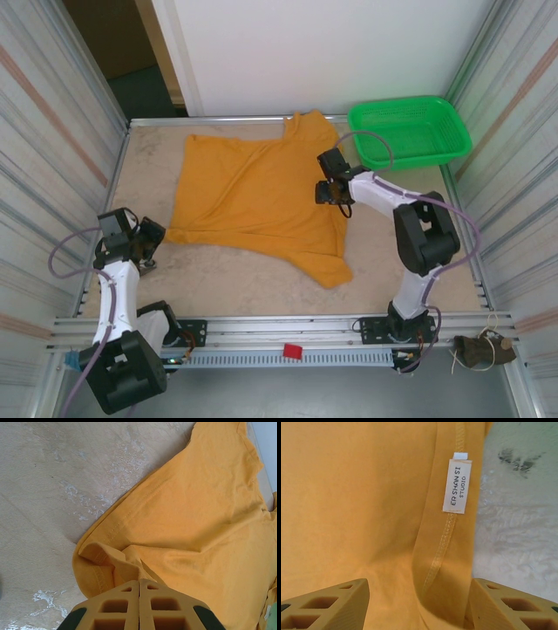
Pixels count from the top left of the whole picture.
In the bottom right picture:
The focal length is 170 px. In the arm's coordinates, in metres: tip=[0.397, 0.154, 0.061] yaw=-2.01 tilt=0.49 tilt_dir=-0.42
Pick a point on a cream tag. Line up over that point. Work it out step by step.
Cream tag: at (457, 486)
Going straight down, the gripper lands at: (420, 569)
Offset right in the image ≈ 0.028 m
Offset up in the image ≈ 0.064 m
Image right, in the arm's axes = (cos(yaw), sin(yaw)) = (cos(-2.01), sin(-2.01)) = (-0.425, -0.905)
Image up, in the arm's axes = (-sin(yaw), cos(yaw)) = (0.905, -0.425)
Move = offset right · image right + offset up · image up = 0.028 · (-0.425, -0.905) + 0.064 · (0.905, -0.425) = (0.046, -0.053) m
New position = tip + move = (0.397, 0.154) + (0.046, -0.053) = (0.443, 0.101) m
Length of the move = √(0.046² + (-0.053)²) = 0.070 m
Already lined up (within 0.02 m)? 0.070 ≥ 0.02, so no
